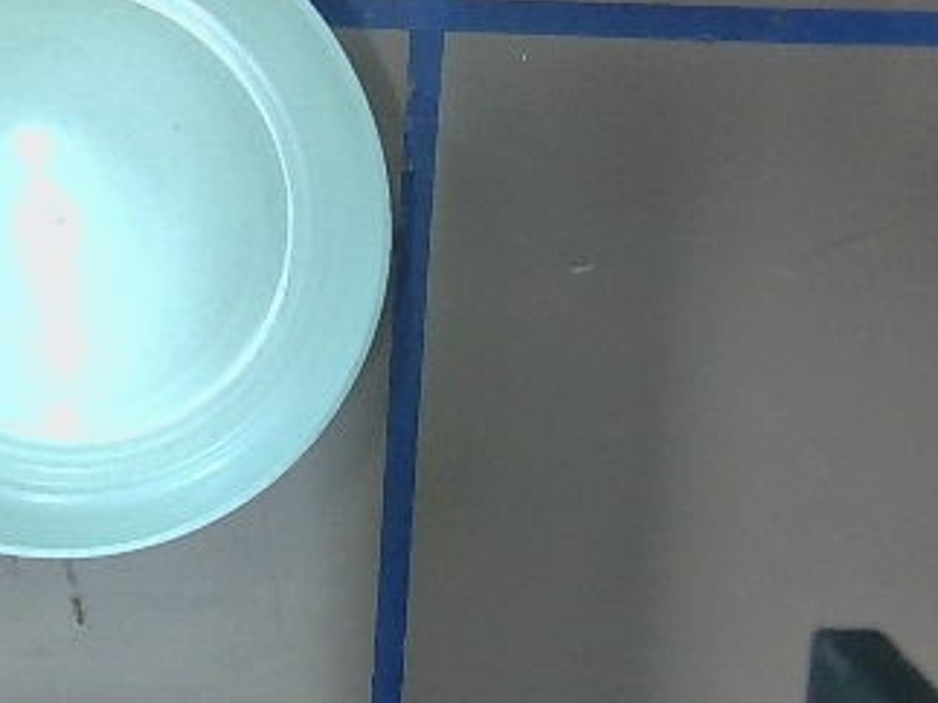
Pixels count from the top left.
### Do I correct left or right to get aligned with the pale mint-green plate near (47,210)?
Left

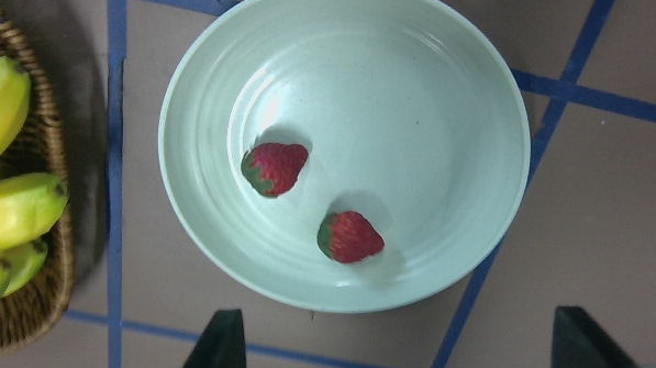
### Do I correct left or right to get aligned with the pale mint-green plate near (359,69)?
Left

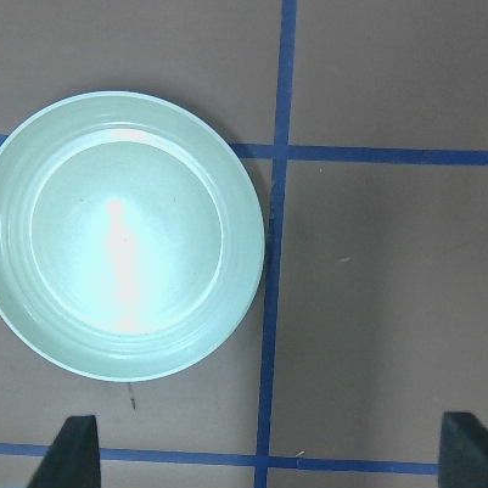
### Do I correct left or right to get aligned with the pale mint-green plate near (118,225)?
Left

